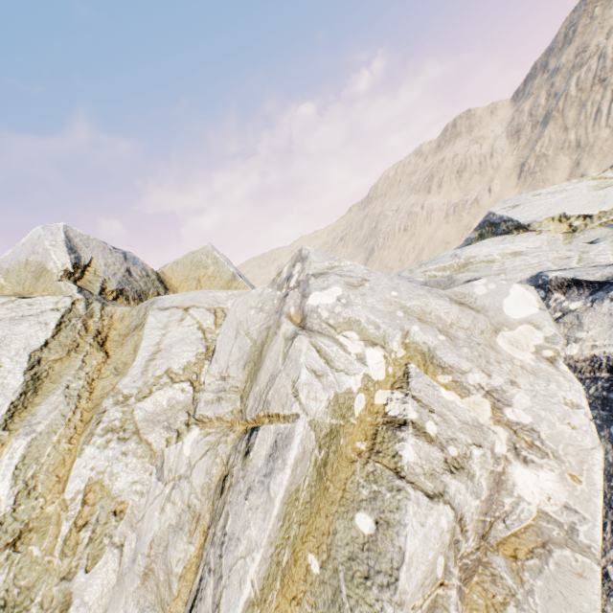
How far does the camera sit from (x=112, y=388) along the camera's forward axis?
8508 mm

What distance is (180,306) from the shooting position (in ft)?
32.2

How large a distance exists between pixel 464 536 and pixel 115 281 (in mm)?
12682

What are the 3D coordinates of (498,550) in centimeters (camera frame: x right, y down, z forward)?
(238, 302, 379)

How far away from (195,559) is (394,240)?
77.7m

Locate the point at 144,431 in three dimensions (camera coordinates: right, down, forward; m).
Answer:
(-4.04, 3.11, 7.63)

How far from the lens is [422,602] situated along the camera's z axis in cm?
325

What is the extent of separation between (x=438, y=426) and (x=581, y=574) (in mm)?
1939

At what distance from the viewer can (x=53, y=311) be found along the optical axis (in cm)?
907

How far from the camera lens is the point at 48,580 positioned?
5969 mm

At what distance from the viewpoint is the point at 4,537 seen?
6188 mm

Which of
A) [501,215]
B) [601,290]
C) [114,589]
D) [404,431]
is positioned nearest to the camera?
[404,431]

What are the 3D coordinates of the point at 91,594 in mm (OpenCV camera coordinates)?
(-4050, 5422, 5773)

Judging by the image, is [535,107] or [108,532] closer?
[108,532]

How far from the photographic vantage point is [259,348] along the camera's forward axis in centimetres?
650

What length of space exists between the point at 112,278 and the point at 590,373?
45.1 feet

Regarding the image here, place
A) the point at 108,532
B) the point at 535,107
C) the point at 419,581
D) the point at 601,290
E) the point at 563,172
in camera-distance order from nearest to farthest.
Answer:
the point at 419,581, the point at 601,290, the point at 108,532, the point at 563,172, the point at 535,107

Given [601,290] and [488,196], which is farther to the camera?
[488,196]

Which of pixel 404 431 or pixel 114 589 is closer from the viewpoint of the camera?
pixel 404 431

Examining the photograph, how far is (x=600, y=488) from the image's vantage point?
3457 mm

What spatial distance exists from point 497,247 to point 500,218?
3.32 m

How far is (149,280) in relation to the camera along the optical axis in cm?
1381

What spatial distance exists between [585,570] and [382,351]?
3.26 m
